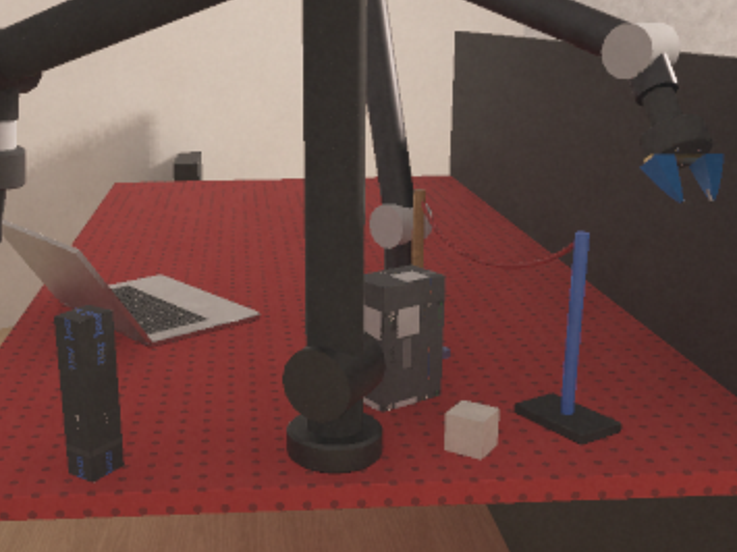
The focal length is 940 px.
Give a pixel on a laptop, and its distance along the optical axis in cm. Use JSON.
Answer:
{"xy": [146, 297], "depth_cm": 162.8}

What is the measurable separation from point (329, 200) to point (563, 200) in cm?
104.7

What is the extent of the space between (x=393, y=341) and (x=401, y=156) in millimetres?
433

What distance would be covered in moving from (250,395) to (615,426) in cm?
46.5

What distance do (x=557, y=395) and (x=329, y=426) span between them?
343 mm

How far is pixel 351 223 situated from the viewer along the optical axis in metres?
0.99

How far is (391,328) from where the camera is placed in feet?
3.87

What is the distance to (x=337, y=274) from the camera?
39.34 inches

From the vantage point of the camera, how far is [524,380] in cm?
132.0

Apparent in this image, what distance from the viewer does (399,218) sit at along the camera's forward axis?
59.39 inches

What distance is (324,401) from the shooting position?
1023mm

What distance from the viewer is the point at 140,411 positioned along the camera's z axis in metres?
1.19

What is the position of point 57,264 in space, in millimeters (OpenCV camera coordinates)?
(-485, -19, 1428)

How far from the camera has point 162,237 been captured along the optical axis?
2.12 metres

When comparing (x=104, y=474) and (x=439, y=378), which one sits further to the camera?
(x=439, y=378)

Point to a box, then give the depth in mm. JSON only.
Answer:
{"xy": [90, 391], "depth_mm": 980}

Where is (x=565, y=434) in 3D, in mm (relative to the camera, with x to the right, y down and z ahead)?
(235, 191, 1143)

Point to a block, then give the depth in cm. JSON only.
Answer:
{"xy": [472, 428], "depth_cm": 108.0}
